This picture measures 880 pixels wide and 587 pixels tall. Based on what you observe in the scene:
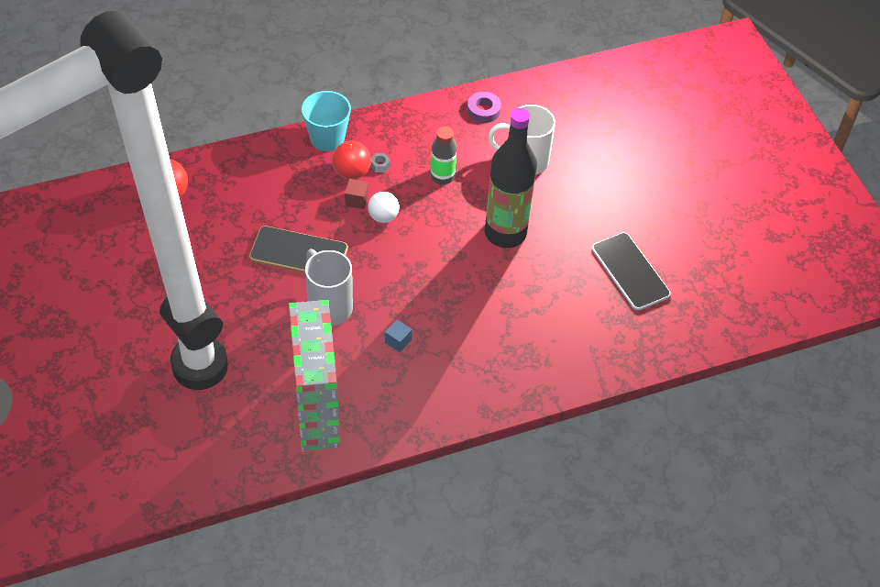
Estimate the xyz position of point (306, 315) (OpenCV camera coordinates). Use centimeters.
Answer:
(-20.3, 3.4, 210.0)

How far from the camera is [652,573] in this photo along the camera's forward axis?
2.872m

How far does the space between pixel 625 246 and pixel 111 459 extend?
95.1 cm

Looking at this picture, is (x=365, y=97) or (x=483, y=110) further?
(x=365, y=97)

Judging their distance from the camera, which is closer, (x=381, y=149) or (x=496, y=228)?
(x=496, y=228)

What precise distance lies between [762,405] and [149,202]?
5.651 ft

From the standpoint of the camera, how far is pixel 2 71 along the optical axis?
3629 mm

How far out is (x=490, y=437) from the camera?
2.229 meters

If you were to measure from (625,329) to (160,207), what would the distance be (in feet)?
2.809

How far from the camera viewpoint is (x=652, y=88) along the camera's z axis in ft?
8.791

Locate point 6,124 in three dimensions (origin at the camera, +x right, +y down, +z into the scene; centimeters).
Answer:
(-52.1, -20.4, 166.3)

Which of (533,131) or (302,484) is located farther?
(533,131)

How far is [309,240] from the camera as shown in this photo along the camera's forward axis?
2420mm

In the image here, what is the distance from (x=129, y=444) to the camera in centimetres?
218.1

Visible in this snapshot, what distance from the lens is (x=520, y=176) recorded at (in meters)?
2.285

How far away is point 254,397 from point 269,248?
0.981ft

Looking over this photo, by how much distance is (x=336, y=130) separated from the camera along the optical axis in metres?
2.500
